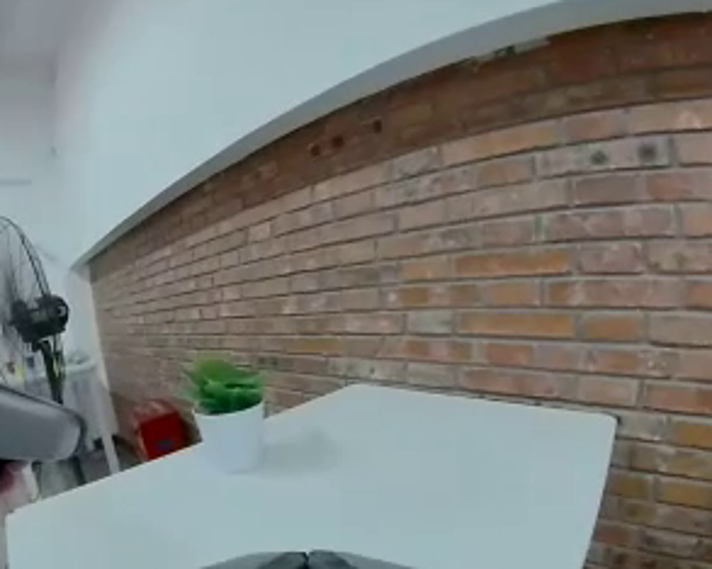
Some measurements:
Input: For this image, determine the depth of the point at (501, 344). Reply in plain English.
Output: The range from the camera to the point at (501, 344) is 72 cm.
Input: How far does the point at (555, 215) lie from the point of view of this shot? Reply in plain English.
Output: Along the camera's viewing axis, the point at (555, 215) is 66 cm out.
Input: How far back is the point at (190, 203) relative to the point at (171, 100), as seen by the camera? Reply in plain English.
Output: Along the optical axis, the point at (190, 203) is offset behind the point at (171, 100) by 20 cm.
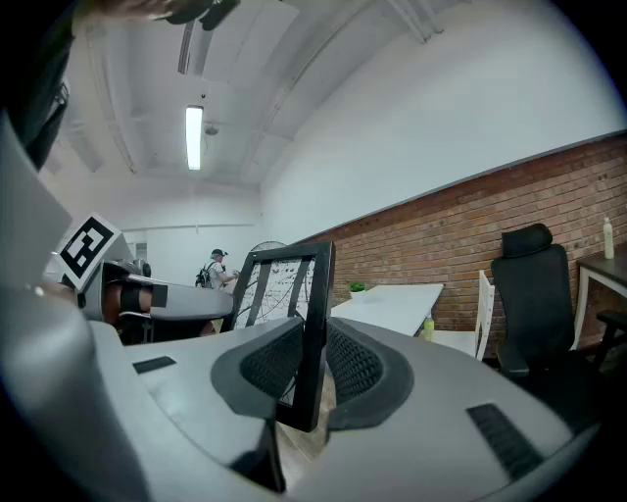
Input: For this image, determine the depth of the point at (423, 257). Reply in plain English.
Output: The range from the camera to the point at (423, 257) is 102 cm.
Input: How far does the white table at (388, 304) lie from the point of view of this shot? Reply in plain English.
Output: Along the camera's viewing axis, the white table at (388, 304) is 85 cm out.
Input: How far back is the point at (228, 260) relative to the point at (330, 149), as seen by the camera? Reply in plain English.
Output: Along the optical axis, the point at (228, 260) is offset behind the point at (330, 149) by 134 cm.
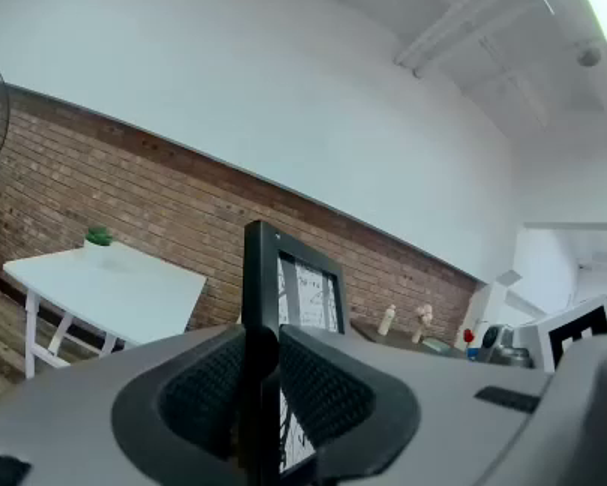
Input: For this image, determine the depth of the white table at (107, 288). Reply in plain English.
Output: The range from the camera to the white table at (107, 288) is 60 cm.
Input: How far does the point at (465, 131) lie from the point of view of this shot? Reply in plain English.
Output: Along the camera's viewing axis, the point at (465, 131) is 177 cm out.
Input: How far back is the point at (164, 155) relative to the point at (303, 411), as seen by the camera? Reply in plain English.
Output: Along the optical axis, the point at (164, 155) is offset behind the point at (303, 411) by 102 cm.
